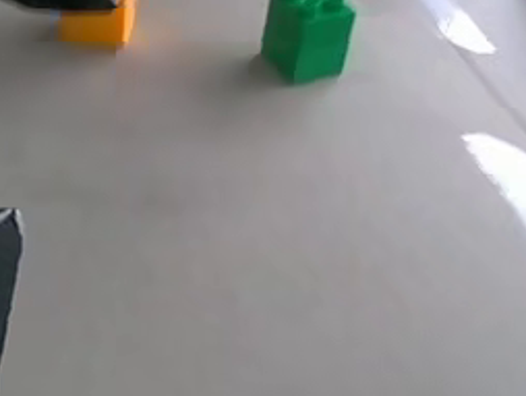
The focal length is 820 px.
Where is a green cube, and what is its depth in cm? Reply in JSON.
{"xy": [311, 17], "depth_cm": 38.3}
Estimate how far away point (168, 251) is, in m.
0.302
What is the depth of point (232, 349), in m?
0.272
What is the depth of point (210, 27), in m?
0.426
